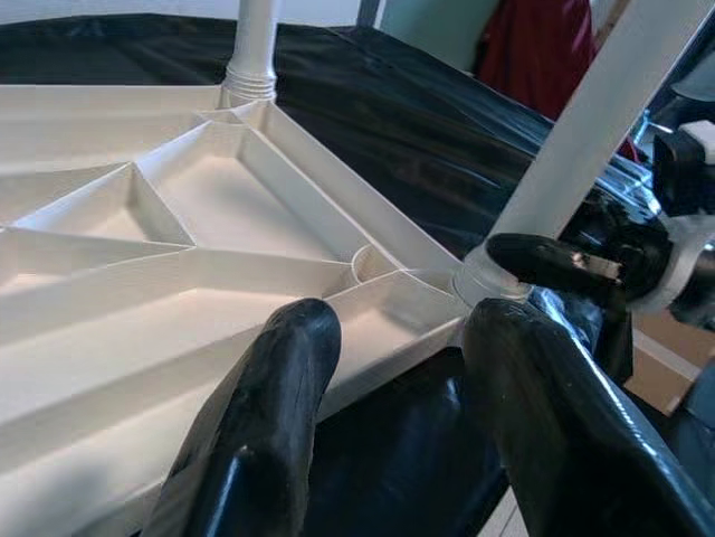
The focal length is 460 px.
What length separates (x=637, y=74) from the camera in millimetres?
237

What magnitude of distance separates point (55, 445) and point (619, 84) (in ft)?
1.037

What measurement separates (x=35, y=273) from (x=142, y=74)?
0.334 metres

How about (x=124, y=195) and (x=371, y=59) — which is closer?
(x=124, y=195)

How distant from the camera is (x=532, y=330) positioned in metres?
0.076

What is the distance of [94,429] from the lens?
0.193 metres

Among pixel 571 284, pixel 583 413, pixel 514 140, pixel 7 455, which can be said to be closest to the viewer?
pixel 583 413

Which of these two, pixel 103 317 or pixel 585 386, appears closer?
pixel 585 386

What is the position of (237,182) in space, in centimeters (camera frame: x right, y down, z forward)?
(-10.6, -6.9, 38.1)

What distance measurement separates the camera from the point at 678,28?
22.5 centimetres

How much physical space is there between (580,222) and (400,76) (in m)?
0.557

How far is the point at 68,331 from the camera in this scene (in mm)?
226

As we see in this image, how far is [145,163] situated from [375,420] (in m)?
0.233

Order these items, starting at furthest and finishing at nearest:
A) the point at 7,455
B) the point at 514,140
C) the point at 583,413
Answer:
the point at 514,140 > the point at 7,455 > the point at 583,413

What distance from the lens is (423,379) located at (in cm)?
28.4

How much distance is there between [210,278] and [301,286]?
5.6 centimetres

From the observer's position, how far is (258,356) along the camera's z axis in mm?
73

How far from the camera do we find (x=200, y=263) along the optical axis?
0.857 ft

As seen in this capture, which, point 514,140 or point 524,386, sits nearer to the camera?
point 524,386

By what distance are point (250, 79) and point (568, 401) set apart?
0.431 meters

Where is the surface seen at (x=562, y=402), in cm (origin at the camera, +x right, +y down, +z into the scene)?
(2.8, 1.9, 6.4)

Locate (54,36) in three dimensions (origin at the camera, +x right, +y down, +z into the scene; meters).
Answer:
(-0.344, -0.253, 0.503)

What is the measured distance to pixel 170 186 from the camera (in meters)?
0.348
